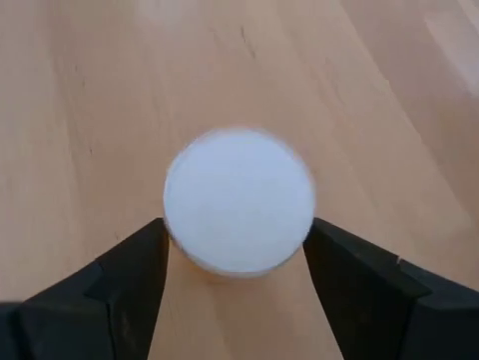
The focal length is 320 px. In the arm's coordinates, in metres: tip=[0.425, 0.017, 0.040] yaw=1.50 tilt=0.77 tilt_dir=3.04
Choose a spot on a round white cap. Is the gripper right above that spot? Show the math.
Round white cap: at (239, 199)
Spot straight below the gripper: (243, 232)
Gap right in the picture ≈ -0.002 m
Gap up in the picture ≈ 0.006 m
Picture right, in the arm's axes = (cos(yaw), sin(yaw)) = (cos(1.50), sin(1.50)) = (0.071, 0.997)
Picture up, in the arm's axes = (-sin(yaw), cos(yaw)) = (-0.997, 0.071)
Move = gap right × picture right + gap up × picture up = -0.002 × (0.071, 0.997) + 0.006 × (-0.997, 0.071) = (-0.006, -0.002) m
New position = tip + move = (0.425, 0.017) + (-0.006, -0.002) = (0.419, 0.015) m
Length of the move = √((-0.006)² + (-0.002)²) = 0.006 m
Lined up (within 0.02 m)? 0.006 < 0.02, so yes
